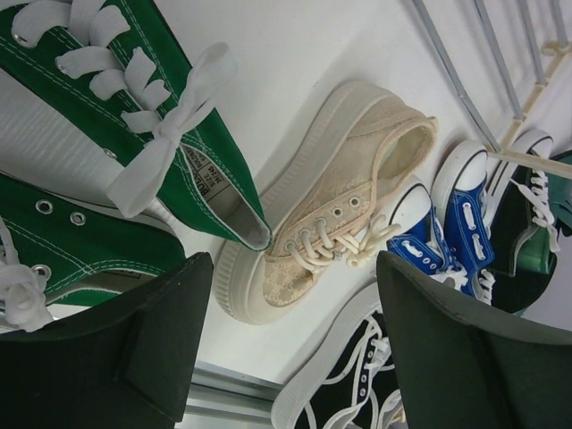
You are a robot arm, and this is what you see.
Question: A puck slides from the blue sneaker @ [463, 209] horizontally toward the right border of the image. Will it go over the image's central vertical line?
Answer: No.

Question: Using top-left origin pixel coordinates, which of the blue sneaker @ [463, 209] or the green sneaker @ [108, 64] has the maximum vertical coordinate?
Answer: The blue sneaker.

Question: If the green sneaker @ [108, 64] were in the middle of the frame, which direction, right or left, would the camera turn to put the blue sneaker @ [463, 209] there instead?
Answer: Right.

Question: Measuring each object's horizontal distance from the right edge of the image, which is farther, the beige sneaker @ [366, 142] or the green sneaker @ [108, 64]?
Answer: The green sneaker.

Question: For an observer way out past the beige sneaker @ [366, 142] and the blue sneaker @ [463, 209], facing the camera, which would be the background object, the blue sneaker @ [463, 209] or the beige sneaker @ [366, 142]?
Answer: The beige sneaker.

